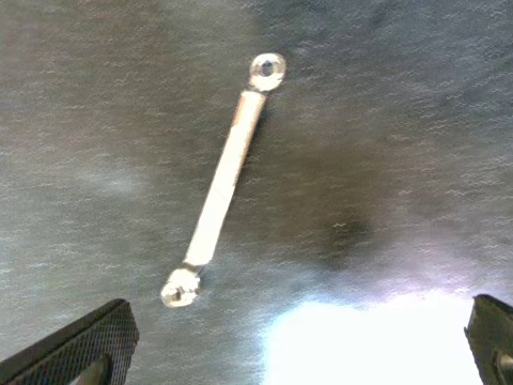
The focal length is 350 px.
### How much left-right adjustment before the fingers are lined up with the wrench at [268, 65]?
left by 3.3 cm

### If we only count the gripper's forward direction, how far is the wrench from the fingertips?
21.4 cm

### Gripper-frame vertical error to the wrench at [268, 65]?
up by 4.3 cm

